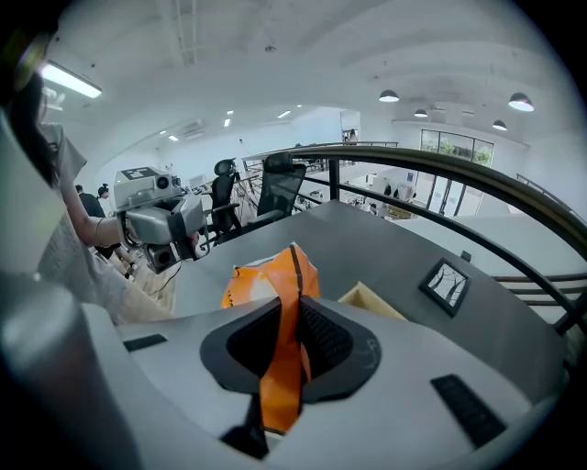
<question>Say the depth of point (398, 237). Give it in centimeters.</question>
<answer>Roughly 41.8 centimeters.</answer>
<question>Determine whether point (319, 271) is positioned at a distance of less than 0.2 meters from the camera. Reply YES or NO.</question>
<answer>NO.</answer>
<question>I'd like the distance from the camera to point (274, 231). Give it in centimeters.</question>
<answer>I'd estimate 56.8 centimeters.</answer>
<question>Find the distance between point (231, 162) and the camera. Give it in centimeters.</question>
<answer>Roughly 126.3 centimeters.</answer>
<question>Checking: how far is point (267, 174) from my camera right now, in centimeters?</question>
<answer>Roughly 126.3 centimeters from the viewpoint.</answer>
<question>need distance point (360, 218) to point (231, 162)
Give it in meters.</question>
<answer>About 1.328 meters apart.</answer>
